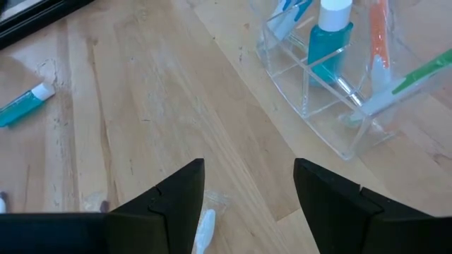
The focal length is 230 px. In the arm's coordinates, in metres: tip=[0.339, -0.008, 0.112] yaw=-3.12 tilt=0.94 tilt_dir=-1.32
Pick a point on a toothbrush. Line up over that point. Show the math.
Toothbrush: pixel (206, 228)
Going straight down, the gripper lands at: (277, 213)
Offset right in the image ≈ -0.060 m
Offset up in the image ≈ -0.013 m
Image right, in the arm's axes = (cos(yaw), sin(yaw)) = (cos(-3.12), sin(-3.12)) = (-1.000, -0.022)
Image up, in the arm's axes = (-sin(yaw), cos(yaw)) = (0.022, -1.000)
Move = offset right * image right + offset up * image up = -0.060 * (-1.000, -0.022) + (-0.013) * (0.022, -1.000) = (0.060, 0.014) m
New position = tip + move = (0.339, -0.008) + (0.060, 0.014) = (0.399, 0.006) m
Length of the move = sqrt(0.060^2 + 0.014^2) = 0.062 m
Lined up before the move (within 0.02 m)? 0.062 >= 0.02, so no
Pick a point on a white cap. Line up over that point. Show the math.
White cap: pixel (330, 14)
Going straight down, the gripper lands at: (277, 213)
Offset right in the image ≈ 0.066 m
Offset up in the image ≈ 0.129 m
Image right, in the arm's axes = (cos(yaw), sin(yaw)) = (cos(-3.12), sin(-3.12)) = (-1.000, -0.022)
Image up, in the arm's axes = (-sin(yaw), cos(yaw)) = (0.022, -1.000)
Move = offset right * image right + offset up * image up = 0.066 * (-1.000, -0.022) + 0.129 * (0.022, -1.000) = (-0.063, -0.130) m
New position = tip + move = (0.339, -0.008) + (-0.063, -0.130) = (0.276, -0.138) m
Length of the move = sqrt((-0.063)^2 + (-0.130)^2) = 0.144 m
Lined up before the move (within 0.02 m)? 0.144 >= 0.02, so no
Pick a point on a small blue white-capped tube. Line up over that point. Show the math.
Small blue white-capped tube: pixel (29, 101)
Going straight down, the gripper lands at: (277, 213)
Offset right in the image ≈ -0.356 m
Offset up in the image ≈ 0.175 m
Image right, in the arm's axes = (cos(yaw), sin(yaw)) = (cos(-3.12), sin(-3.12)) = (-1.000, -0.022)
Image up, in the arm's axes = (-sin(yaw), cos(yaw)) = (0.022, -1.000)
Move = offset right * image right + offset up * image up = -0.356 * (-1.000, -0.022) + 0.175 * (0.022, -1.000) = (0.360, -0.167) m
New position = tip + move = (0.339, -0.008) + (0.360, -0.167) = (0.699, -0.175) m
Length of the move = sqrt(0.360^2 + (-0.167)^2) = 0.397 m
Lined up before the move (within 0.02 m)? 0.397 >= 0.02, so no
